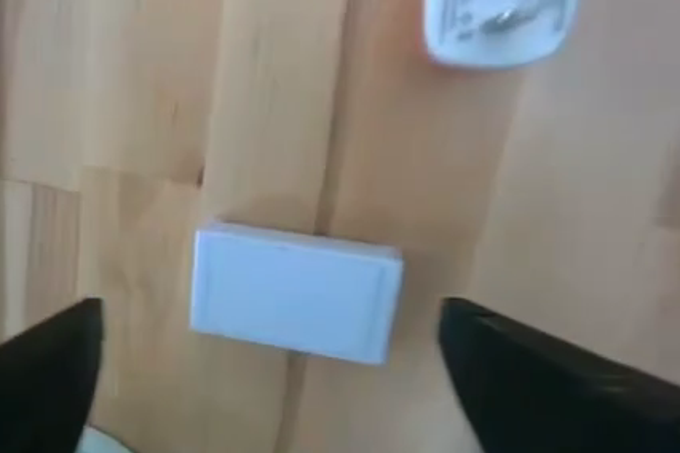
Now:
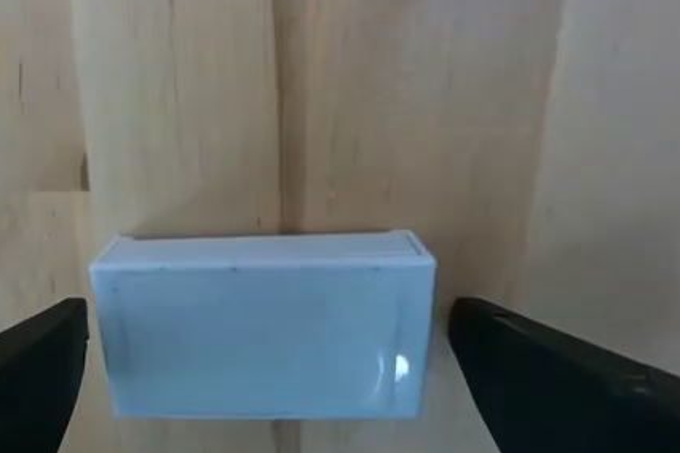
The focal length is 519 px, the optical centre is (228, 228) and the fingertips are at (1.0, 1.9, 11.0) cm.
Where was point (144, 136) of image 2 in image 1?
[243, 160]
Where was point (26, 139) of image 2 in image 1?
[169, 149]
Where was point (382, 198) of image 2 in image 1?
[381, 222]
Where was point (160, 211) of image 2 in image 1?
[243, 207]
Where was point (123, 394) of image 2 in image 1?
[199, 316]
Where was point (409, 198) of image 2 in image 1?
[397, 225]
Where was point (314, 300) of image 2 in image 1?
[326, 279]
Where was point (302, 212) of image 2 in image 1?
[330, 223]
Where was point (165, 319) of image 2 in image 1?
[236, 269]
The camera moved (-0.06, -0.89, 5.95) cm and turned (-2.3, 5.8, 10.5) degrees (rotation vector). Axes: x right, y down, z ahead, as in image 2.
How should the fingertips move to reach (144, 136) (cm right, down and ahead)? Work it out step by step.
In image 1: (243, 160)
Lens distortion: small
Without the rotation = (243, 160) rotated by (2.3, -5.8, -10.5) degrees = (176, 142)
Disparity in x = 176 − 144 = 32 px
Pixels from centre = 176 − 228 = -52 px
Depth = (focal length × move right − pixels from centre × move ahead) ÷ disparity = (519 × (-0.06) − (-52) × 5.95) ÷ 32 = (-31.14 − (-309.4)) ÷ 32 = 278.26 ÷ 32 = 8.7 cm
Right of the camera = (x − centre x) × depth ÷ focal length = (144 − 228) × 8.7 ÷ 519 = -1.4 cm
Down from the camera = (y − centre y) × depth ÷ focal length = (136 − 228) × 8.7 ÷ 519 = -1.5 cm
Offset = (right, down, depth) − fingertips = (-1.4, -1.5, 8.7) − (1.0, 1.9, 11.0) = (-2.4, -3.4, -2.3) cm
Between the fingers? no
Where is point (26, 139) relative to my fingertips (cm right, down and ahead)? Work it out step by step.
In image 1: (169, 149)
Lens distortion: small
Without the rotation = (169, 149) rotated by (2.3, -5.8, -10.5) degrees = (99, 143)
Disparity in x = 99 − 26 = 73 px
Pixels from centre = 99 − 228 = -129 px
Depth = (focal length × move right − pixels from centre × move ahead) ÷ disparity = (519 × (-0.06) − (-129) × 5.95) ÷ 73 = (-31.14 − (-767.55)) ÷ 73 = 736.41 ÷ 73 = 10.1 cm
Right of the camera = (x − centre x) × depth ÷ focal length = (26 − 228) × 10.1 ÷ 519 = -3.9 cm
Down from the camera = (y − centre y) × depth ÷ focal length = (139 − 228) × 10.1 ÷ 519 = -1.7 cm
Offset = (right, down, depth) − fingertips = (-3.9, -1.7, 10.1) − (1.0, 1.9, 11.0) = (-4.9, -3.6, -0.9) cm
Between the fingers? no
